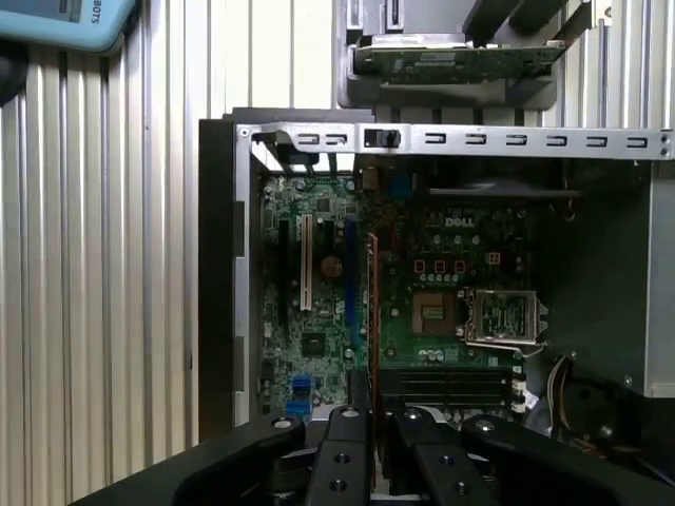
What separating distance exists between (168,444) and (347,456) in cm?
37.8

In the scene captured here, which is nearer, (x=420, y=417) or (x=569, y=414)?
(x=420, y=417)

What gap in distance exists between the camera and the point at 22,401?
1.329ft

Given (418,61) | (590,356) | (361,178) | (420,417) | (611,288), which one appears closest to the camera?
(420,417)

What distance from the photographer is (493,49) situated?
0.31 m

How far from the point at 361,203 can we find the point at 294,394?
186 millimetres

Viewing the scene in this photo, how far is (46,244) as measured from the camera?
1.317 feet

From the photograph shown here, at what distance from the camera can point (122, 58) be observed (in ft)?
1.29

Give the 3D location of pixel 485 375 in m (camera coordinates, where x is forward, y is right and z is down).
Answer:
(0.383, 0.136, 0.109)

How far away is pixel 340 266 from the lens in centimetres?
38.0

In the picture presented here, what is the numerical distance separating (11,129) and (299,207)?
0.953ft

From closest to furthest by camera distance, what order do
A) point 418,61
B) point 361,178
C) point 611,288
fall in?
point 611,288, point 418,61, point 361,178

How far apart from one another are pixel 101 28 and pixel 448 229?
356mm

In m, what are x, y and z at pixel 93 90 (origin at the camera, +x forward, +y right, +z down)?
(0.394, -0.234, -0.160)

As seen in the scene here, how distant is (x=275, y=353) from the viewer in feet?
1.27

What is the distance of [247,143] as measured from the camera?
0.763 ft

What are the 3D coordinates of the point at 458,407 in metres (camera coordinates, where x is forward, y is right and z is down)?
(0.385, 0.111, 0.139)

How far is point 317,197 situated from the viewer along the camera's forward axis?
0.38 meters

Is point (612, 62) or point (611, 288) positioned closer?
point (611, 288)

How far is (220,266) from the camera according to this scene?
0.23 metres

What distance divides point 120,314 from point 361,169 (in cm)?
26.8

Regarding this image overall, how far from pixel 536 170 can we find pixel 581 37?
24.6 centimetres

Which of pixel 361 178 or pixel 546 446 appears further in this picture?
pixel 361 178
